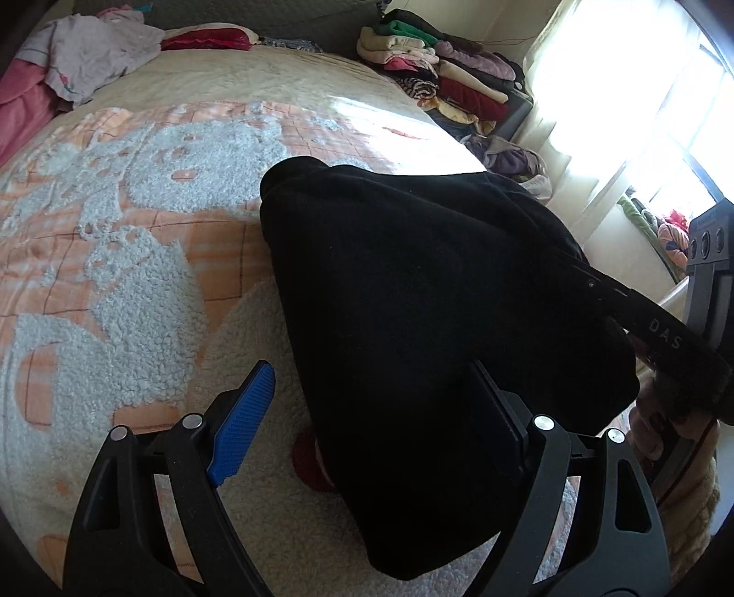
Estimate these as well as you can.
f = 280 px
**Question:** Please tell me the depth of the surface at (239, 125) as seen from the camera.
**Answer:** Approx. 310 mm.

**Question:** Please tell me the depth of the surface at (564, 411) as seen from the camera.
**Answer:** Approx. 114 mm.

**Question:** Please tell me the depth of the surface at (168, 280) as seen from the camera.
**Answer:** Approx. 155 mm.

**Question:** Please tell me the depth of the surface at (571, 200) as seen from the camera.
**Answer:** Approx. 1183 mm.

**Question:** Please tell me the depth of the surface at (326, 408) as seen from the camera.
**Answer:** Approx. 111 mm.

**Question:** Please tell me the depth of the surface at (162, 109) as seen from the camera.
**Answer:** Approx. 293 mm.

